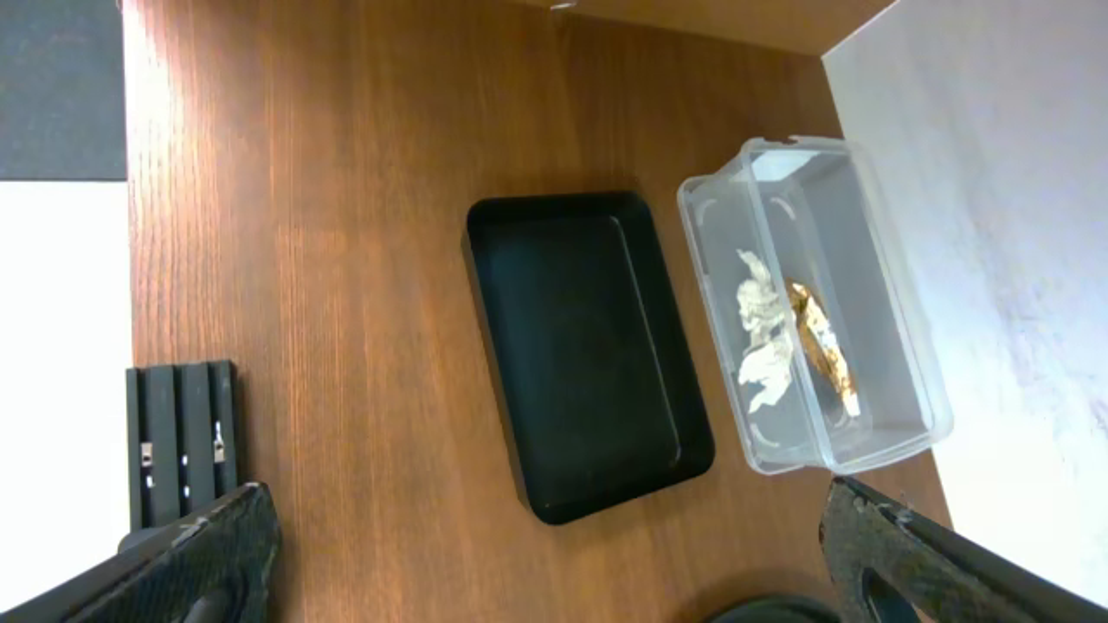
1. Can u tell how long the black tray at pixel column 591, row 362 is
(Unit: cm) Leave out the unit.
28.4
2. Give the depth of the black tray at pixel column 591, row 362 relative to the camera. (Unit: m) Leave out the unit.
0.525
